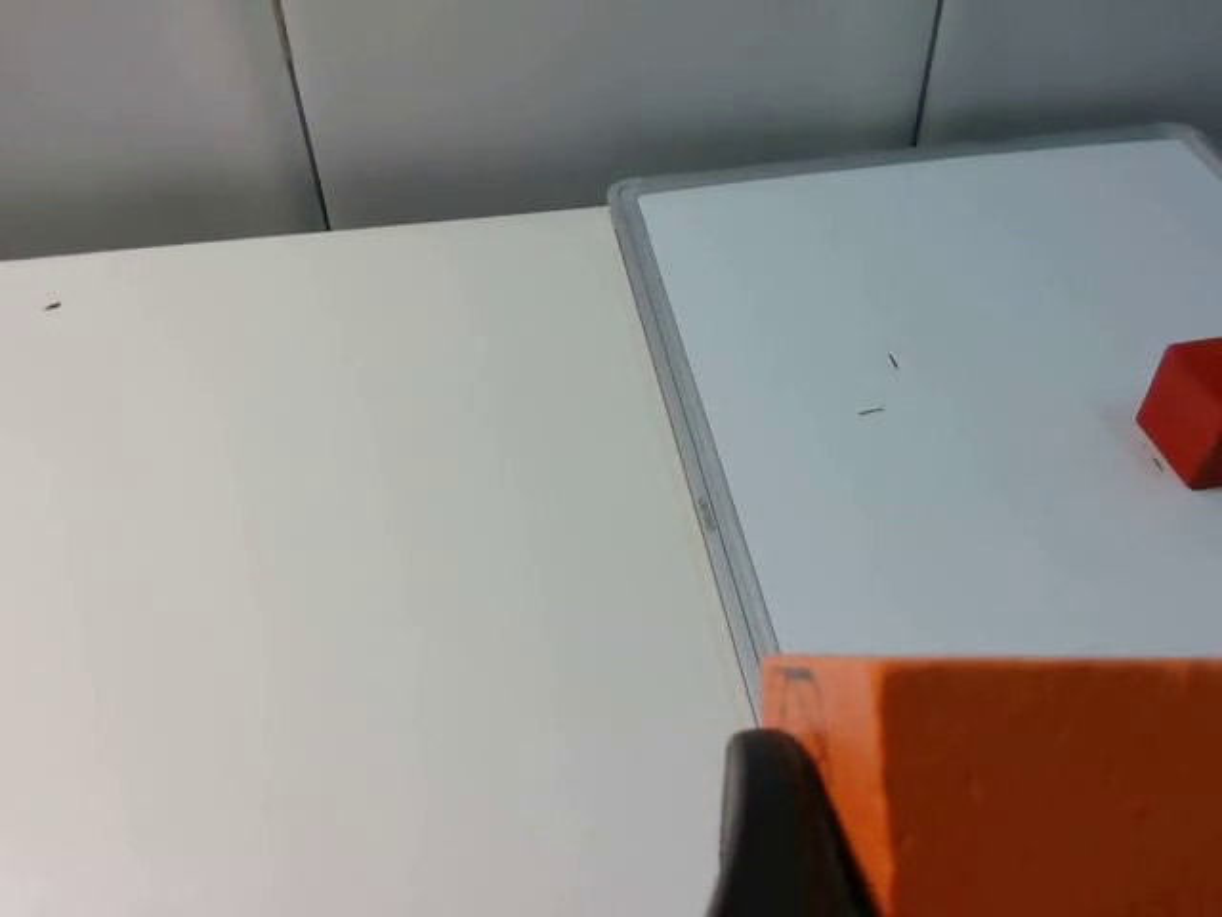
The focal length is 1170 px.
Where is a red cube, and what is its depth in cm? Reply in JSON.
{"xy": [1180, 409], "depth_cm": 55.3}
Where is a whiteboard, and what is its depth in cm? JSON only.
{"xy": [909, 348], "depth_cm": 63.6}
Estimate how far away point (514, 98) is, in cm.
75.4
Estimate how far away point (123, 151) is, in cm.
74.9
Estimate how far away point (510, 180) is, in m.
0.79
